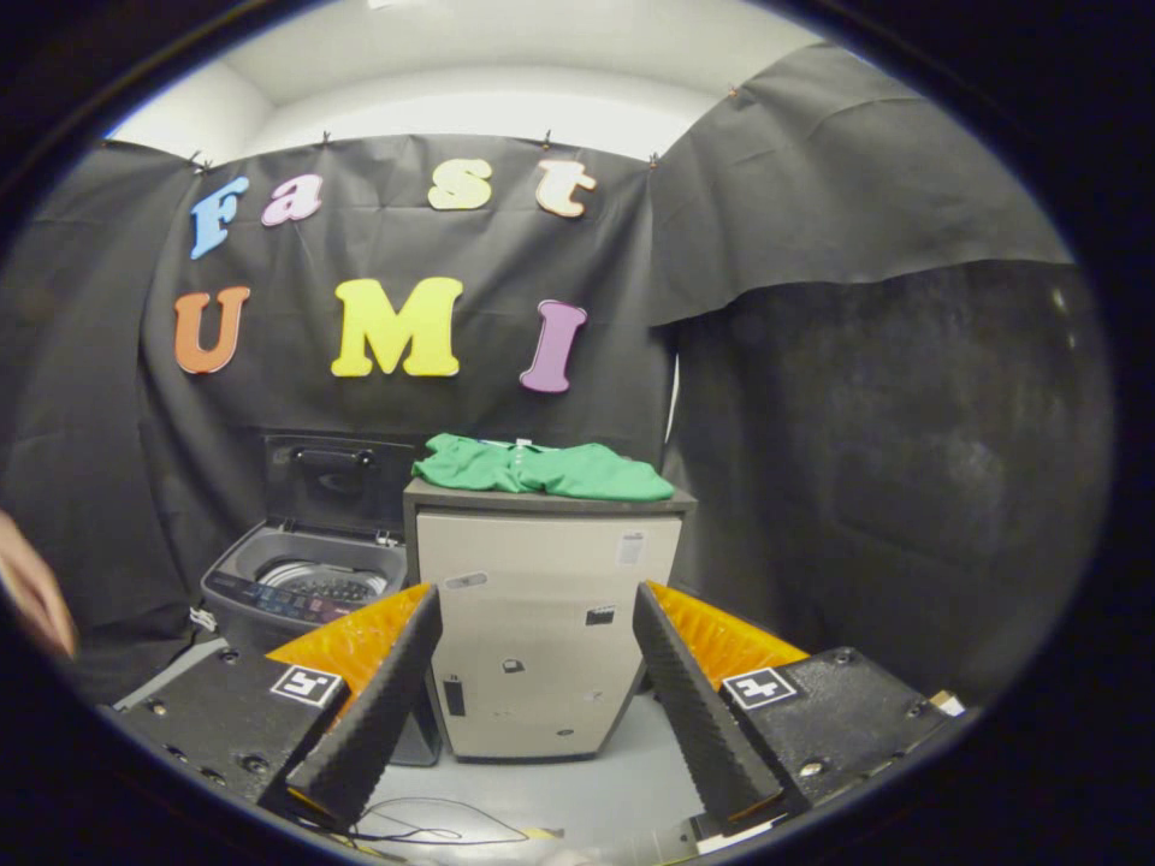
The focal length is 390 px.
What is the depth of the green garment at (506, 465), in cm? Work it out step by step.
Physical size ≈ 34.2 cm
Endpoints: (419, 460), (659, 475)
Size in the image = √((659 − 419)² + (475 − 460)²) = 240 px
Distance from the camera = focal length × physical size / size in the image = 390 × 34.2 / 240 = 55.6 cm
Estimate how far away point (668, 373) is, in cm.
102.3
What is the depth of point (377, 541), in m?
0.710
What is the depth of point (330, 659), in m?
0.081
